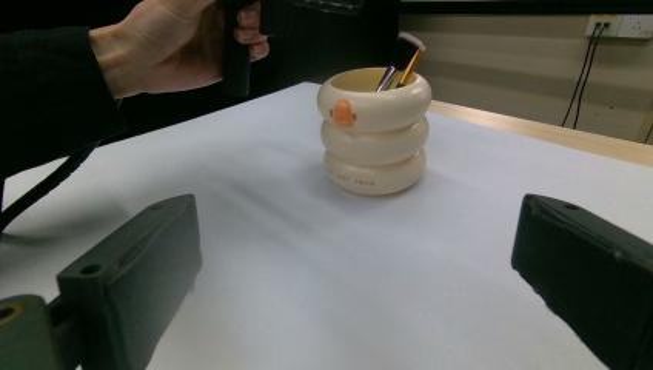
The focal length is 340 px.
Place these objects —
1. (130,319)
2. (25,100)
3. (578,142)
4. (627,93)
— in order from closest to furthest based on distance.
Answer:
(130,319) → (25,100) → (578,142) → (627,93)

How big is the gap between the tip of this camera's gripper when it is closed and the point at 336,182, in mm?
213

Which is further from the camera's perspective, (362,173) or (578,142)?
(578,142)

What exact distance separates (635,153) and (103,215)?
57.9 centimetres

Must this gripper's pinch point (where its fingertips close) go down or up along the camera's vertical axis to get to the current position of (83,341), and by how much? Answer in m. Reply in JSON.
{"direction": "down", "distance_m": 0.021}

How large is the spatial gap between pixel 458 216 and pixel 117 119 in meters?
0.30

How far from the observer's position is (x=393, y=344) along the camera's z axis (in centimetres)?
19.1

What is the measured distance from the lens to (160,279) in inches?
2.80

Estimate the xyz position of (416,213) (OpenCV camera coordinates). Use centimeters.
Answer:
(7.8, 2.5, 29.1)

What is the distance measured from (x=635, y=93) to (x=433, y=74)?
0.76 m

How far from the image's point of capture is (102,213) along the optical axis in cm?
33.9

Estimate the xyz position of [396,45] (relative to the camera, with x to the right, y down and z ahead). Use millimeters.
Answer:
(66, -130, 312)

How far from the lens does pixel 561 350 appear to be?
0.586 ft

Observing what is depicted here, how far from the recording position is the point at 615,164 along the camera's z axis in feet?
1.06

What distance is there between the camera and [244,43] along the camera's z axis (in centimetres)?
30.6

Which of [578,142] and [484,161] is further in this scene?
[578,142]

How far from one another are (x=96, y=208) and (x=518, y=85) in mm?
1506

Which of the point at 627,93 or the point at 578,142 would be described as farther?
the point at 627,93

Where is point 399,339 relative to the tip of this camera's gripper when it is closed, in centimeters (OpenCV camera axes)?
(3.4, 8.4, 8.1)

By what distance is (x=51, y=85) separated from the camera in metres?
0.25

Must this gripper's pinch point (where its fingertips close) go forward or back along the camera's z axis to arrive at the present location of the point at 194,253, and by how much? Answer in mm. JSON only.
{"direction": "back", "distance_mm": 26}

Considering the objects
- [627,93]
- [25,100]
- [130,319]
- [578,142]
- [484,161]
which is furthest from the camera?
[627,93]

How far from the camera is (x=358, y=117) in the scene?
271 millimetres

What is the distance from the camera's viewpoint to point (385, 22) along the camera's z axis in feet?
4.31

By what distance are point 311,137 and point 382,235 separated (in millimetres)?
213

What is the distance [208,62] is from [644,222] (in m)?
0.39

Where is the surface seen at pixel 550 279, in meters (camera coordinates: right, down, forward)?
(0.054, 0.023, 0.080)
